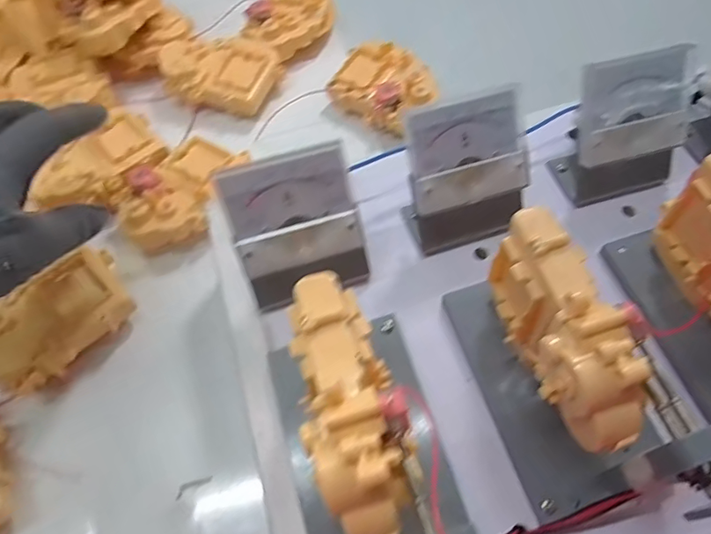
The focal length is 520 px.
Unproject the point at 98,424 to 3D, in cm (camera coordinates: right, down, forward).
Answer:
(-15.9, 9.8, 33.9)

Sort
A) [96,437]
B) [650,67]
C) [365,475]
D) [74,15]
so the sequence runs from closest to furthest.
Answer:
1. [365,475]
2. [650,67]
3. [96,437]
4. [74,15]

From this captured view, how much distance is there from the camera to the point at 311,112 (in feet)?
1.526

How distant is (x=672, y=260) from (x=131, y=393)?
0.337 metres

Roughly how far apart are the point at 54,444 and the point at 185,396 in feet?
0.257

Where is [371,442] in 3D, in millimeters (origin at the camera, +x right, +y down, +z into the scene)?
(6, 59, 174)

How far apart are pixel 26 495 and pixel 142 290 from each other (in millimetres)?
141

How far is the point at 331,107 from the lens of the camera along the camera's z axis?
1.524 feet

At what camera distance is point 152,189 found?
15.10 inches

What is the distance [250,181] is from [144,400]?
0.179 metres

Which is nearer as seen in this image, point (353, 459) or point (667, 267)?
point (353, 459)

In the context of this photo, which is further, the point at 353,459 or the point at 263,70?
the point at 263,70

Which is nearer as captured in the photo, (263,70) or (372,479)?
(372,479)

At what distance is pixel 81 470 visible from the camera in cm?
32.5

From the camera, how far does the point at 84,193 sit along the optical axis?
1.309 ft

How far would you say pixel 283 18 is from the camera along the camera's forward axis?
0.488 meters

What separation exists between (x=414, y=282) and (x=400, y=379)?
0.058m

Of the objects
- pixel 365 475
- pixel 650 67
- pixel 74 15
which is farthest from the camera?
pixel 74 15

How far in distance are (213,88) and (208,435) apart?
11.17 inches

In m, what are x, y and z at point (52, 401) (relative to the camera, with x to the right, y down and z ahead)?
(-0.193, 0.086, 0.350)

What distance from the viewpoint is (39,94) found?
450 millimetres

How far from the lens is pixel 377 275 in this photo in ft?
0.978

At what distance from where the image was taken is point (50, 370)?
1.109ft
